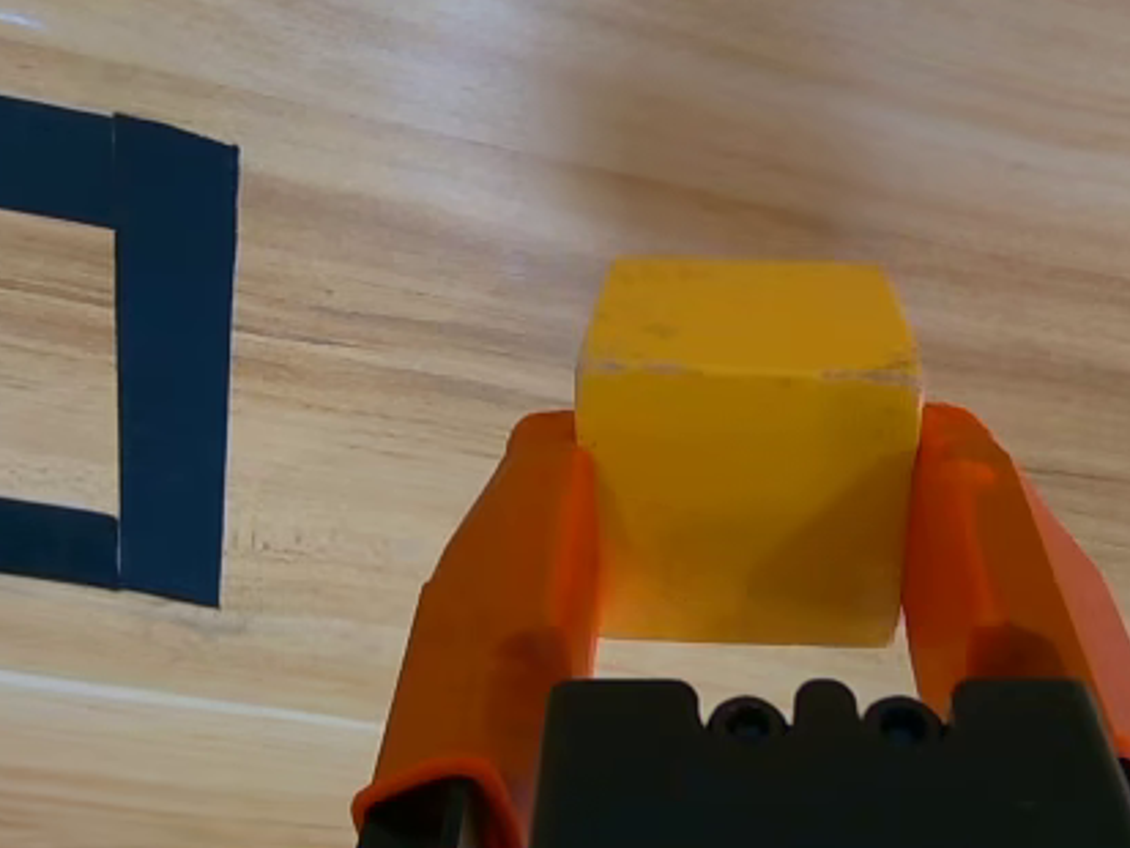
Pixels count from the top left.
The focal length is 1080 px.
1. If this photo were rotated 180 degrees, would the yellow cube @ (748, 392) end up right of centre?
No.
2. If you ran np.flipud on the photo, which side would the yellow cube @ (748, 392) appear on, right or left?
Right.
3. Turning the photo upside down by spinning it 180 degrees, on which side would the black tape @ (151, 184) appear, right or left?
Right.
